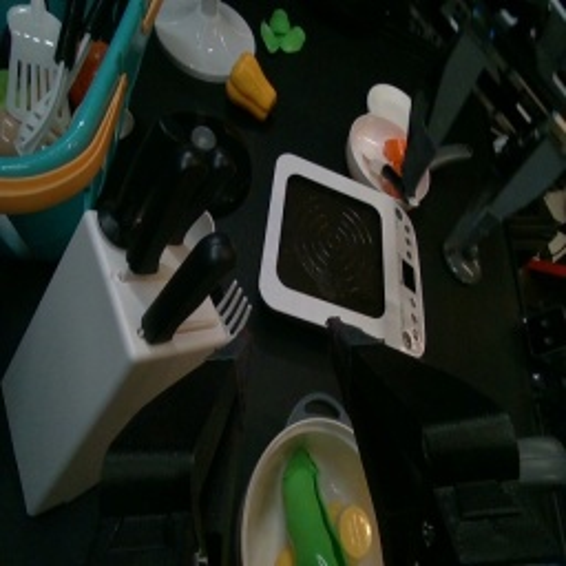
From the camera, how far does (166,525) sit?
68mm

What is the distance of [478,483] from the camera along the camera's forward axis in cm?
7.1

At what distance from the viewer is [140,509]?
69mm

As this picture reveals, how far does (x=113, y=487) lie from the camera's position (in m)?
0.07
